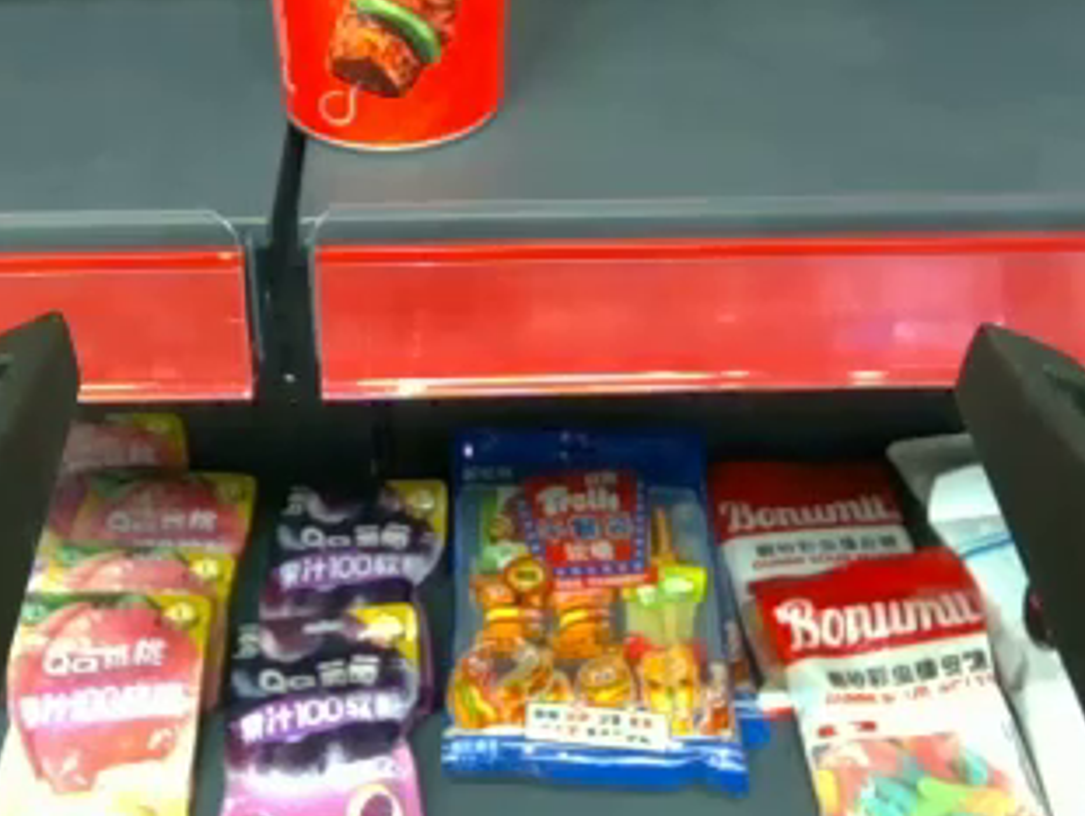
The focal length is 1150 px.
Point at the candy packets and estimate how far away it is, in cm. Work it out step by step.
Pixel: (600, 621)
Edges: (460, 600), (732, 614)
Size in pixels = √((732 - 460)² + (614 - 600)²) = 272 px
Physical size ≈ 15.6 cm
Distance = focal length × physical size / size in pixels = 1150 × 15.6 / 272 = 66.0 cm
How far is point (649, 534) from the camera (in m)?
0.689
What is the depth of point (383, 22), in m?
0.297
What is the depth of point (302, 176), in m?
0.319
